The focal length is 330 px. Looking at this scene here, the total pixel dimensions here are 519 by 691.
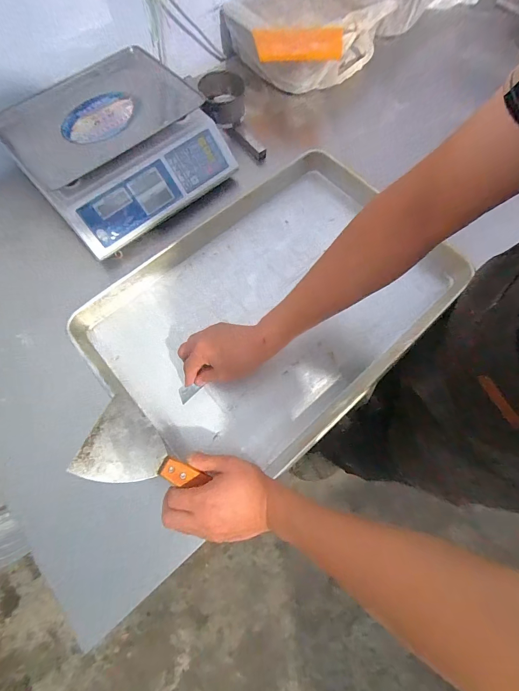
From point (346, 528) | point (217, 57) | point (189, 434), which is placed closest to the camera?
point (346, 528)

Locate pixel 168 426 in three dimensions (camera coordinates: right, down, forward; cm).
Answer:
(-14.2, 12.3, 51.0)

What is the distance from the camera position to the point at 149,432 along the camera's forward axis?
421 mm

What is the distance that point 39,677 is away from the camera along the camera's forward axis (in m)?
1.045

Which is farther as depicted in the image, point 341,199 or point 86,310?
point 341,199

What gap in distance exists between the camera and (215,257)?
2.009 feet

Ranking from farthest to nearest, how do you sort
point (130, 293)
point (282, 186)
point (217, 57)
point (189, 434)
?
point (217, 57) > point (282, 186) > point (130, 293) > point (189, 434)

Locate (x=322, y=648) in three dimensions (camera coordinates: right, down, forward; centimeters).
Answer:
(20.2, 98.7, 114.3)

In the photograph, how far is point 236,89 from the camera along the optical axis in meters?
0.698

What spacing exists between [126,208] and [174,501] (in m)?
0.490

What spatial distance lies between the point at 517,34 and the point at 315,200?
890 millimetres

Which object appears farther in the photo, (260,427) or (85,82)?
(85,82)

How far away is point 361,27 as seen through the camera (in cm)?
68.0

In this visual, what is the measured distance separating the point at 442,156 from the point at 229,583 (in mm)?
1321

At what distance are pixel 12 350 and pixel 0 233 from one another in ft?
0.792

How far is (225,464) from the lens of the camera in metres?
0.425

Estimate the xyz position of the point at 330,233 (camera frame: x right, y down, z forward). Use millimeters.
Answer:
(137, -223, 635)

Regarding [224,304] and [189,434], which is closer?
[189,434]

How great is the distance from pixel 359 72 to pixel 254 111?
311 millimetres

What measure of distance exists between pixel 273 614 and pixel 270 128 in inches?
56.44

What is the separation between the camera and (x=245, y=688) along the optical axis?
1070mm

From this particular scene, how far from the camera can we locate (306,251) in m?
0.622

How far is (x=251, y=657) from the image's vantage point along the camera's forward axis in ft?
3.590
